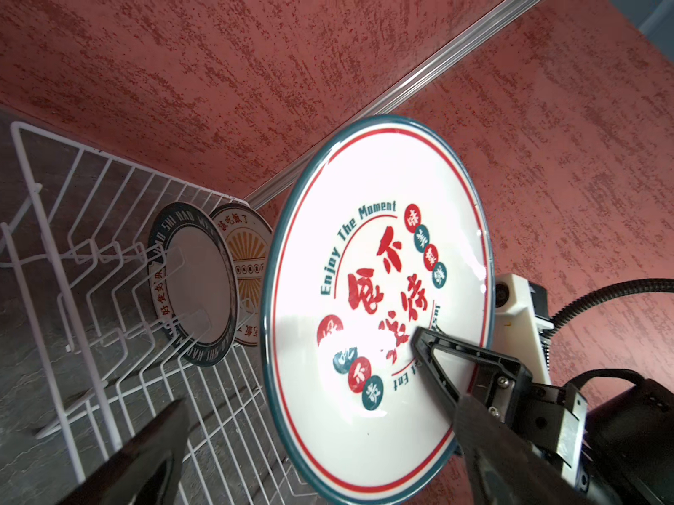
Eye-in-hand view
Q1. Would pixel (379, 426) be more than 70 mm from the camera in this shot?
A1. yes

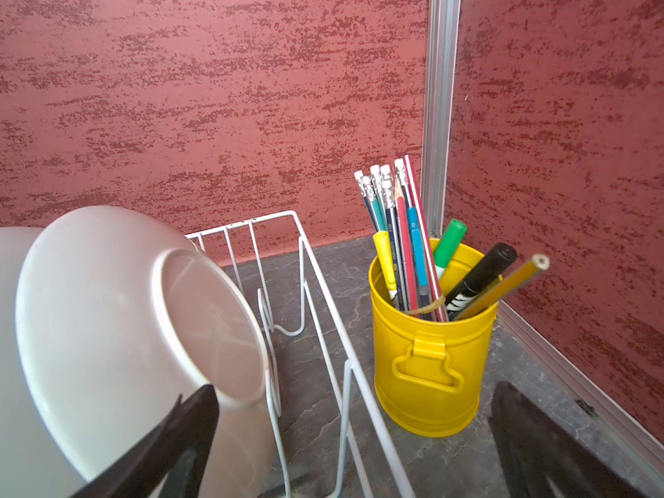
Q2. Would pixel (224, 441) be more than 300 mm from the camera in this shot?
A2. no

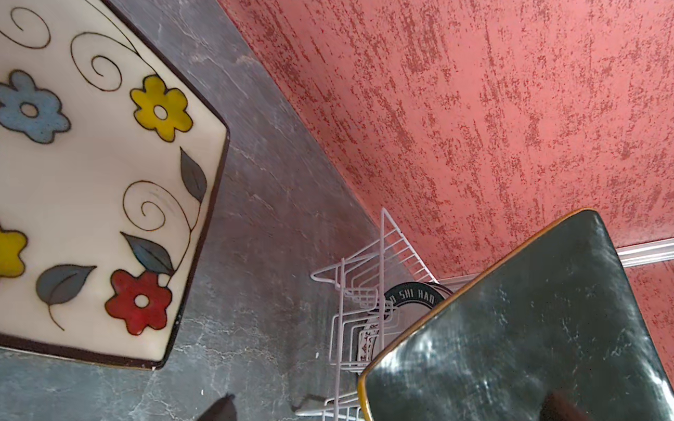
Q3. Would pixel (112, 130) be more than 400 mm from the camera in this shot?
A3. no

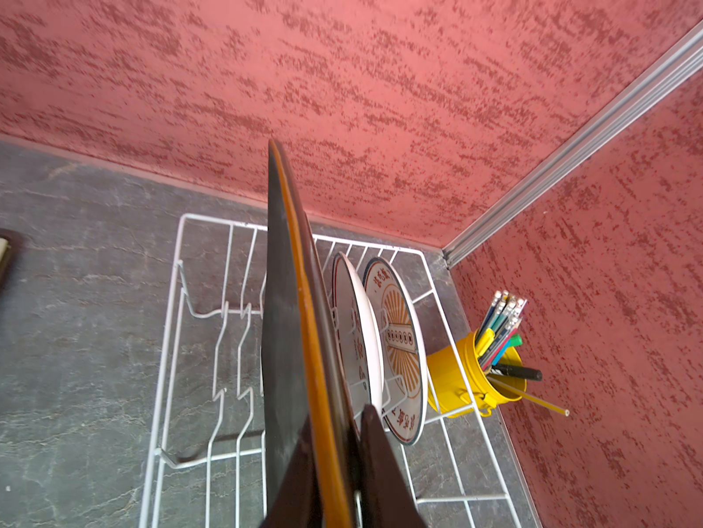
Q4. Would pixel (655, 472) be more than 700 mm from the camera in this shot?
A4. no

